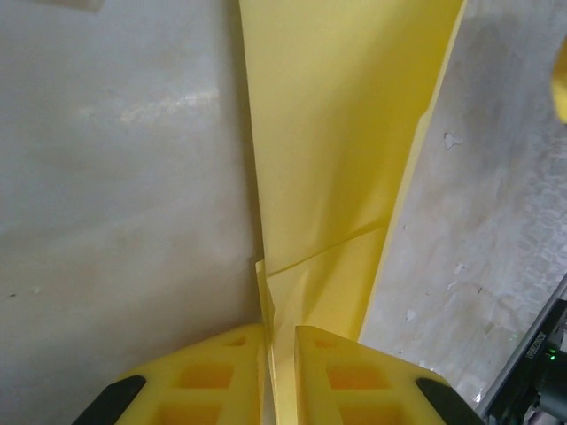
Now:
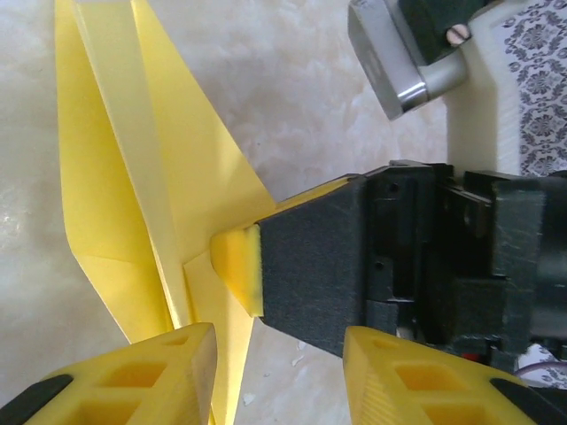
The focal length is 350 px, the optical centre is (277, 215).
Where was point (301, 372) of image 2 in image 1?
[451, 299]
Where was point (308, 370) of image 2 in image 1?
[456, 299]
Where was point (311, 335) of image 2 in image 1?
moved
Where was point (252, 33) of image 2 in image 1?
out of view
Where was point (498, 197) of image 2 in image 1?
moved
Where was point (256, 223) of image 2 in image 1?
moved
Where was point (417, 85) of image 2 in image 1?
moved
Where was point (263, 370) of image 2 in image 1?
[427, 287]
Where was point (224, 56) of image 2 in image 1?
out of view
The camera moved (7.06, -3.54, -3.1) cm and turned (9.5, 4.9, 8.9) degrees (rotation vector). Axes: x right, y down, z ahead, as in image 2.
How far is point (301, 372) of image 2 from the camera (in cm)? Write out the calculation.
In image 1: (451, 299)
Lens distortion: small
Without the rotation = (451, 299) rotated by (-9.5, -4.9, -8.9) degrees = (438, 332)
Shift in x = 438 - 301 = 137 px
Pixels from centre = 438 - 277 = 161 px
Depth = (focal length · move right - pixels from centre · move ahead) / shift = (350 · 7.06 - 161 · (-3.1)) / 137 = (2471 - (-499.1)) / 137 = 2970.1 / 137 = 21.7 cm
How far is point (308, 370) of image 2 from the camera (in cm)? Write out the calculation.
In image 1: (456, 299)
Lens distortion: small
Without the rotation = (456, 299) rotated by (-9.5, -4.9, -8.9) degrees = (442, 331)
Shift in x = 442 - 308 = 134 px
Pixels from centre = 442 - 277 = 165 px
Depth = (focal length · move right - pixels from centre · move ahead) / shift = (350 · 7.06 - 165 · (-3.1)) / 134 = (2471 - (-511.5)) / 134 = 2982.5 / 134 = 22.3 cm
